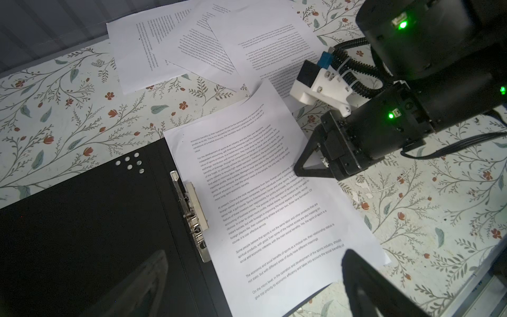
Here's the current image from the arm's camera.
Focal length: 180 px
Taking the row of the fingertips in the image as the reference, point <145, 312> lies below it.
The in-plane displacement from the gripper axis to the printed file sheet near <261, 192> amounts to 15 mm right and 85 mm down.
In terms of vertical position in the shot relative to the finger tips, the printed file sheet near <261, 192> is further up.
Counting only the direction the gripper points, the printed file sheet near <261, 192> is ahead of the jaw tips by 171 mm.
